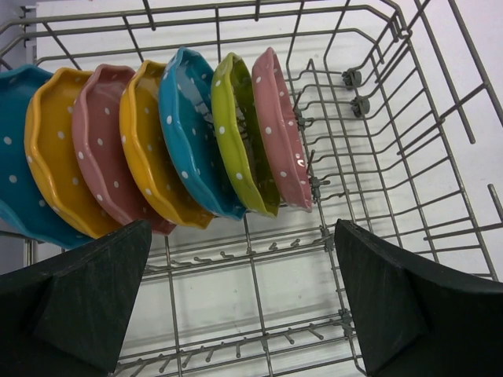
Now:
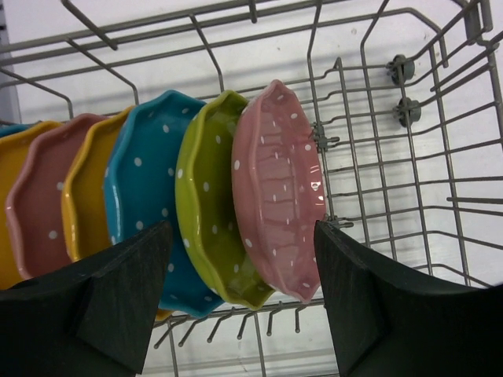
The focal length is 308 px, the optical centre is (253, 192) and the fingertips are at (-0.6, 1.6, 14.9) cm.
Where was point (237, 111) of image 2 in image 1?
[243, 80]
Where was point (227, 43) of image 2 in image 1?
[232, 43]
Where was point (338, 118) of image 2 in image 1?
[312, 102]
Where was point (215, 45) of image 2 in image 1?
[224, 42]
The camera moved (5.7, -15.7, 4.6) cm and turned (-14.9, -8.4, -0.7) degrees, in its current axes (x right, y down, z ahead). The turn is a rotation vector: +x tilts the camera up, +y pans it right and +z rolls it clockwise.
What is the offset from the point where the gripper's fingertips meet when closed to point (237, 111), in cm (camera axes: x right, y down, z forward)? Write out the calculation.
In image 1: (243, 80)
Lens distortion: small
With the camera's turn undone = (243, 80) rotated by (14.9, 8.4, 0.7) degrees = (293, -24)
Disparity in y = -24 − 111 = -135 px
Pixels from centre = -24 − 192 = -216 px
Depth = (focal length × move down − pixels from centre × move ahead) / disparity = (308 × (-15.7) − (-216) × 4.6) / (-135) = (-4835.6 − (-993.6)) / (-135) = -3842 / (-135) = 28.5 cm
Right of the camera = (x − centre x) × depth / focal length = (237 − 253) × 28.5 / 308 = -1.5 cm
Down from the camera = (y − centre y) × depth / focal length = (111 − 192) × 28.5 / 308 = -7.5 cm
From the fingertips = (right, down, depth) − fingertips = (-1.5, -7.5, 28.5) − (-0.6, 1.6, 14.9) = (-0.9, -9.1, 13.6) cm
Would the fingertips close on that exact spot? no
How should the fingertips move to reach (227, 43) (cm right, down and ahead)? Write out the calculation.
In image 1: (232, 43)
Lens distortion: small
With the camera's turn undone = (232, 43) rotated by (14.9, 8.4, 0.7) degrees = (281, -73)
Disparity in y = -73 − 43 = -116 px
Pixels from centre = -73 − 192 = -265 px
Depth = (focal length × move down − pixels from centre × move ahead) / disparity = (308 × (-15.7) − (-265) × 4.6) / (-116) = (-4835.6 − (-1219)) / (-116) = -3616.6 / (-116) = 31.2 cm
Right of the camera = (x − centre x) × depth / focal length = (227 − 253) × 31.2 / 308 = -2.6 cm
Down from the camera = (y − centre y) × depth / focal length = (43 − 192) × 31.2 / 308 = -15.1 cm
From the fingertips = (right, down, depth) − fingertips = (-2.6, -15.1, 31.2) − (-0.6, 1.6, 14.9) = (-2.0, -16.7, 16.3) cm
Would the fingertips close on that exact spot? no
